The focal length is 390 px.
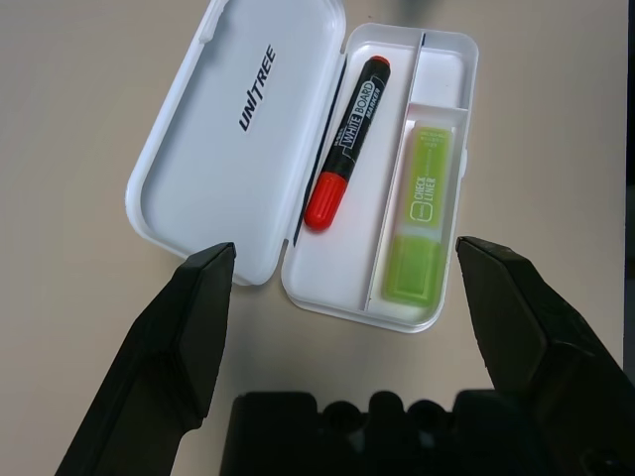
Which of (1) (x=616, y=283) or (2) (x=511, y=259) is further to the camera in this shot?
(1) (x=616, y=283)

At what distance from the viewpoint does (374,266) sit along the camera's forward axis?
8.51 inches

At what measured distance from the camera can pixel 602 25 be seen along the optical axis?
27.2cm

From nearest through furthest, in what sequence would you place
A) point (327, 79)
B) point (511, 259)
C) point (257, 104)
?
1. point (511, 259)
2. point (257, 104)
3. point (327, 79)

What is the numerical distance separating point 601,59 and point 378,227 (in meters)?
0.20

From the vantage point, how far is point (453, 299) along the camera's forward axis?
211mm

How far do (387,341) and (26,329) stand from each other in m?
0.20

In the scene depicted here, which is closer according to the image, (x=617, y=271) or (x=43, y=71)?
(x=617, y=271)

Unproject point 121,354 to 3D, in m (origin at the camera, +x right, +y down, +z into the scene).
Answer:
(-0.037, 0.022, 0.075)

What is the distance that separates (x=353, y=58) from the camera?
270 mm

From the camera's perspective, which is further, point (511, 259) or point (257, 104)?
point (257, 104)

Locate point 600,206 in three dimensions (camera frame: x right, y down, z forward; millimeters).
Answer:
(164, -19, 225)

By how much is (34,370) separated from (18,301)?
42 mm

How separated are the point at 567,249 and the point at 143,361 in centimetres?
22.5

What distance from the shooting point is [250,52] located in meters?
0.20

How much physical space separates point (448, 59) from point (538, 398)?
247mm

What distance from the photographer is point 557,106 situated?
0.25 metres

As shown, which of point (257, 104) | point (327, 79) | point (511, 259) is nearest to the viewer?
point (511, 259)

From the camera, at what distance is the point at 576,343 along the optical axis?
0.07 meters

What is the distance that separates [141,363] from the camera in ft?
0.24

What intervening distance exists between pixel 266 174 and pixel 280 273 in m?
0.06

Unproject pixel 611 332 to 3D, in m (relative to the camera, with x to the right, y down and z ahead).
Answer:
(0.151, 0.048, 0.200)

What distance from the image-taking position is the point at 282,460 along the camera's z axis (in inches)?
2.27
